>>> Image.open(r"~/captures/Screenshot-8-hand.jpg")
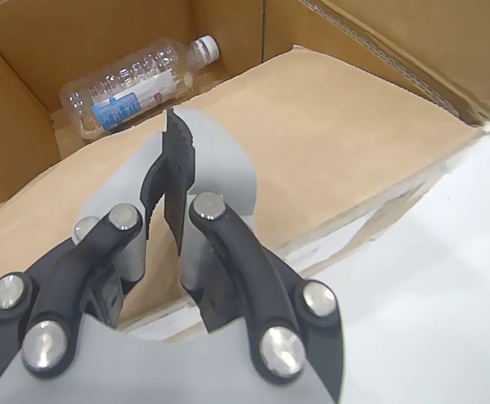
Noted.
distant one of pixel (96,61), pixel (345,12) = Pixel (96,61).
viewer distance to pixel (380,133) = 0.148 m.
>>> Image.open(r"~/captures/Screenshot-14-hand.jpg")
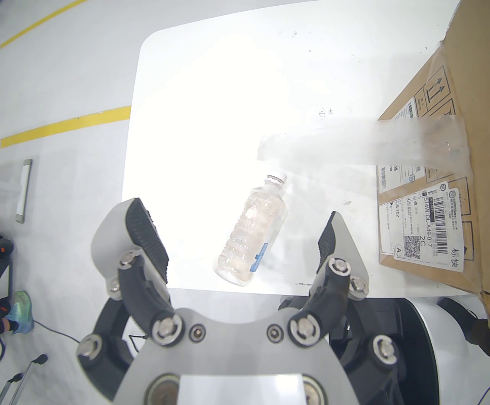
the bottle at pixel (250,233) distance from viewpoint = 0.262 m.
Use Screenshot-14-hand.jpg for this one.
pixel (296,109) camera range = 0.336 m.
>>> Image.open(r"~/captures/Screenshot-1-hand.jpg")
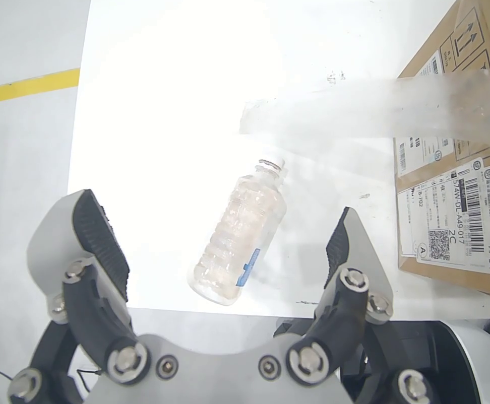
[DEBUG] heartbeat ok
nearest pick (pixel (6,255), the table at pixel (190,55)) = The table at pixel (190,55).
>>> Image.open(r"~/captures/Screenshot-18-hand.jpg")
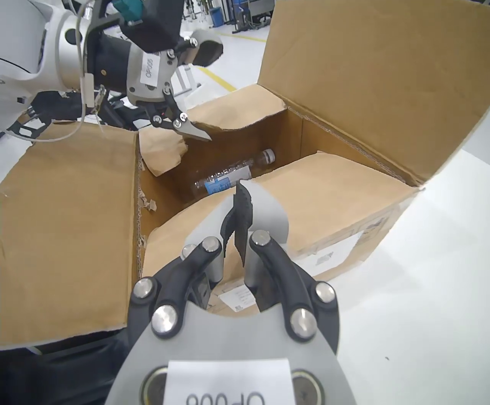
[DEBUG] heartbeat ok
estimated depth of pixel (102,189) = 0.196 m.
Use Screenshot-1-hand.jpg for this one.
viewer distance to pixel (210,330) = 0.843 m.
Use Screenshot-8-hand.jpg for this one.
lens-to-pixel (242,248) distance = 0.082 m.
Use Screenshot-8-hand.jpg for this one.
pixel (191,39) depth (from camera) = 0.363 m.
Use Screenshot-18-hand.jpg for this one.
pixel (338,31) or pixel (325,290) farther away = Pixel (338,31).
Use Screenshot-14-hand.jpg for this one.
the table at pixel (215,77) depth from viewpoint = 0.378 m.
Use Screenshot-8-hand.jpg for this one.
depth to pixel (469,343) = 0.266 m.
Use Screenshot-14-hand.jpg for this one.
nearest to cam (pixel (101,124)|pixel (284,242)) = Pixel (284,242).
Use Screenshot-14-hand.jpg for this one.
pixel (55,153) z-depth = 1.221 m.
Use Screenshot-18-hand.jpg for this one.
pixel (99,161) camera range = 0.223 m.
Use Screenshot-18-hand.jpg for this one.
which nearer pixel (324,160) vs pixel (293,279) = Pixel (293,279).
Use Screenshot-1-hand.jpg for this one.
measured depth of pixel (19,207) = 1.003 m.
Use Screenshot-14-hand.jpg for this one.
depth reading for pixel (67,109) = 1.262 m.
